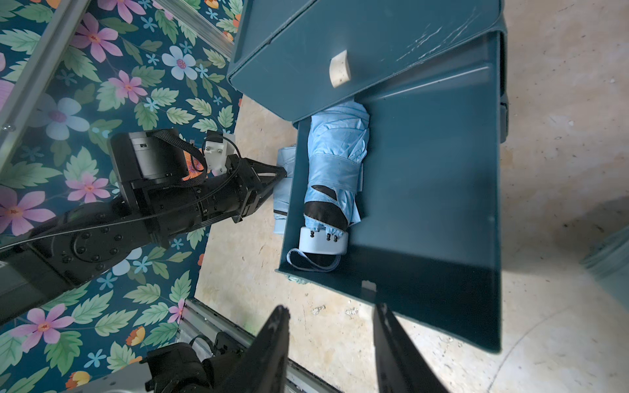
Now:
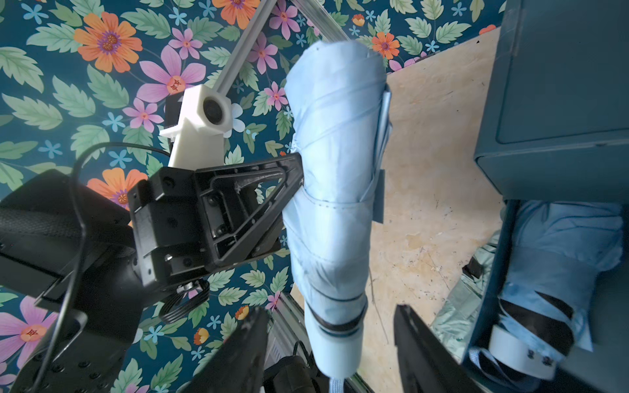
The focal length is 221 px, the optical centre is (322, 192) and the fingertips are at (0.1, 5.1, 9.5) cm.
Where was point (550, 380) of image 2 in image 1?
[343, 253]
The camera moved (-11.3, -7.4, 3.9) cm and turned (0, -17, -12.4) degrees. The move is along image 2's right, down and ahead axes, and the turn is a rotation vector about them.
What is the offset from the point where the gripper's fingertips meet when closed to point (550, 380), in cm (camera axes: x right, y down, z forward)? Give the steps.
Same point in image 1: (343, 253)
Lens distortion: small
Corrected for the turn = (343, 253) rotated by (0, 17, 12.4) degrees = (398, 268)
Disparity in x = 398 - 550 = -152 px
Pixels from centre = 398 - 322 = 76 px
Depth = (focal length × move right - pixels from centre × move ahead) / disparity = (221 × (-11.3) - 76 × 3.9) / (-152) = (-2497.3 - 296.4) / (-152) = -2793.7 / (-152) = 18.4 cm
Right of the camera ≈ 19.0 cm
Down from the camera ≈ 14.7 cm
From the fingertips = (right, down, depth) - fingertips = (19.0, 14.7, 18.4) - (0.1, 5.1, 9.5) = (18.9, 9.6, 8.9) cm
Would closing now pinch that exact spot? no
